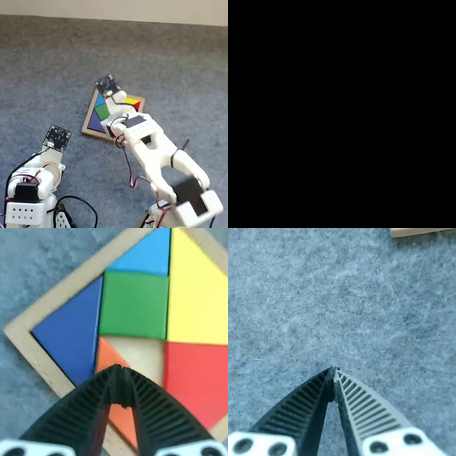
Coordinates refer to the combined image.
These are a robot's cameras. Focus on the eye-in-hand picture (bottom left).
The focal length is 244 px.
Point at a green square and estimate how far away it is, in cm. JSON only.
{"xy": [133, 304], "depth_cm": 13.1}
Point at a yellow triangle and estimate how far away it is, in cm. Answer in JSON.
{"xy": [207, 304], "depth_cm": 13.4}
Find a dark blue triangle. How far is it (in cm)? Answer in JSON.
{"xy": [69, 334], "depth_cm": 12.8}
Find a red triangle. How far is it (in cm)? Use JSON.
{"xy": [218, 375], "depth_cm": 13.0}
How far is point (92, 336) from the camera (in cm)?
12.9
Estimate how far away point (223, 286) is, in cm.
13.6
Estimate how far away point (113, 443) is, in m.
0.13
